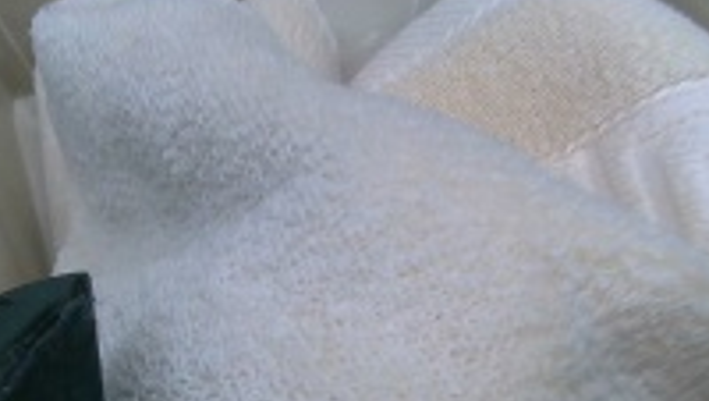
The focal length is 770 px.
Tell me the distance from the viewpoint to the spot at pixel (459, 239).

97mm

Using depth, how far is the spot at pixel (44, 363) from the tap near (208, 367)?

I can't tell, because I don't see any tap.

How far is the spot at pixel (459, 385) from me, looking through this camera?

86mm

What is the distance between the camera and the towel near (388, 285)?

93mm

